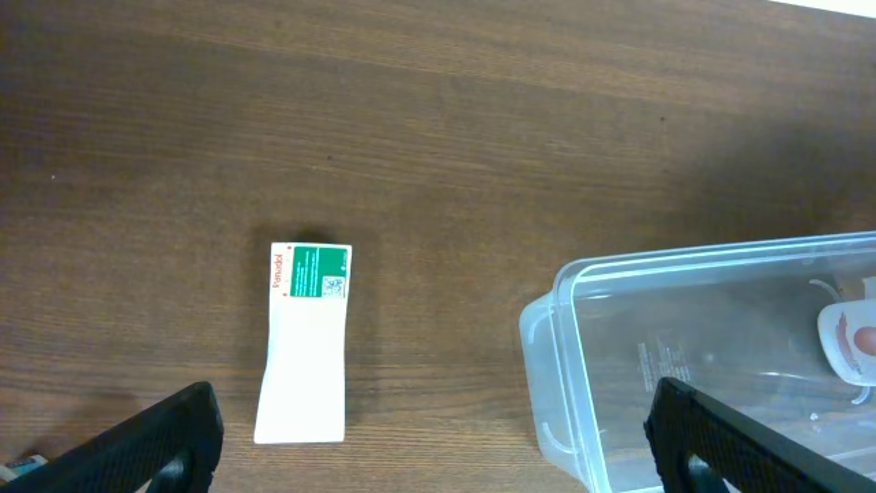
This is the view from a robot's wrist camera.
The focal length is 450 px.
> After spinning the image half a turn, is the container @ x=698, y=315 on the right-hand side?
no
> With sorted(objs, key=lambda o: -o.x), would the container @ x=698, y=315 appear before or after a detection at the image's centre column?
before
